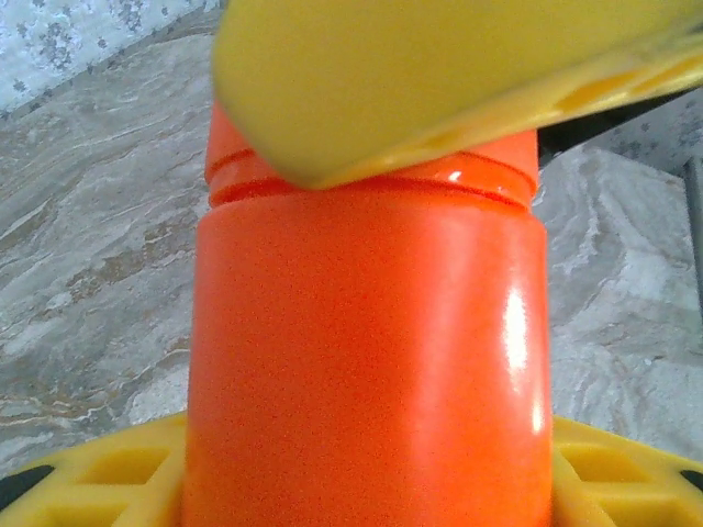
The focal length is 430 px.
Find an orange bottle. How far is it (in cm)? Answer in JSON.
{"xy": [369, 368], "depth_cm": 4.8}
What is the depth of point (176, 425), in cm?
7.6
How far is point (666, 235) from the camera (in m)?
0.48
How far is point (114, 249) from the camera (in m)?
0.36
